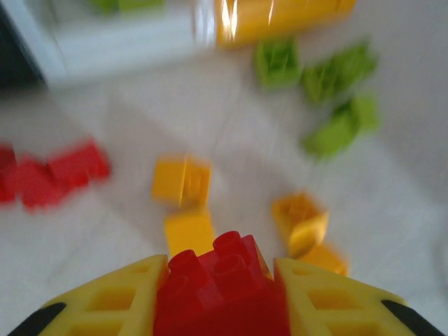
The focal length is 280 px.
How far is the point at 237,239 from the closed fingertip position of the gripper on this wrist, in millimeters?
12

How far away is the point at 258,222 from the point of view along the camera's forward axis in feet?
0.739

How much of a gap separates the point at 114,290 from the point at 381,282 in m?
0.247

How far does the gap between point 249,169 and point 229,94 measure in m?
0.066

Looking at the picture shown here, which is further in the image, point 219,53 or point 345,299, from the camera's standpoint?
point 219,53

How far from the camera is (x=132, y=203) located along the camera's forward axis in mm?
211

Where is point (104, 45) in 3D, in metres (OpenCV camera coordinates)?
(-0.077, -0.082, 0.182)

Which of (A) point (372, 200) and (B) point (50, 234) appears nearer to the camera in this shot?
(B) point (50, 234)

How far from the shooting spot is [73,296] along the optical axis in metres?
0.065

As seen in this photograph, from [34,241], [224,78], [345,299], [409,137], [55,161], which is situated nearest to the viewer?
[345,299]

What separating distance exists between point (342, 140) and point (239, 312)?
0.178 metres

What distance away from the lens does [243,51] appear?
23.9 centimetres

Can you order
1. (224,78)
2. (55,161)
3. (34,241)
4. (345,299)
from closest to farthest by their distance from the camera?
1. (345,299)
2. (55,161)
3. (34,241)
4. (224,78)

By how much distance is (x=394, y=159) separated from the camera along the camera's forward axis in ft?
0.826

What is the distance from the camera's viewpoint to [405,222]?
247 mm

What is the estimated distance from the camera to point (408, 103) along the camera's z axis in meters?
0.260

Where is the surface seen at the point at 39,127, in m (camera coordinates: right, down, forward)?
(-0.136, -0.031, 0.207)

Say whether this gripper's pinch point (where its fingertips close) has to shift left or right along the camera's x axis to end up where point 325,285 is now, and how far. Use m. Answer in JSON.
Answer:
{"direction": "right", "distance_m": 0.026}

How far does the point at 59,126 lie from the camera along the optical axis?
0.685 ft

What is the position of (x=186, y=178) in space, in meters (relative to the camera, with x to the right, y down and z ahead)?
(-0.023, 0.007, 0.192)

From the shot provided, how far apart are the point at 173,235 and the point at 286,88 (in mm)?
157

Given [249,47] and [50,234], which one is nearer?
[50,234]

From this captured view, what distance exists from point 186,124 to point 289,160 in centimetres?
9.2

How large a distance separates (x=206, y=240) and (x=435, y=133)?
24.3cm

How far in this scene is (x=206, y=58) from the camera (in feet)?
0.766

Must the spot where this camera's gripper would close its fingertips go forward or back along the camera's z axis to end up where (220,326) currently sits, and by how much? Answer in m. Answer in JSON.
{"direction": "back", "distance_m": 0.024}

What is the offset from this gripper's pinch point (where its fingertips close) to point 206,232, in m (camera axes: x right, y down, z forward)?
(-0.010, 0.008, 0.094)
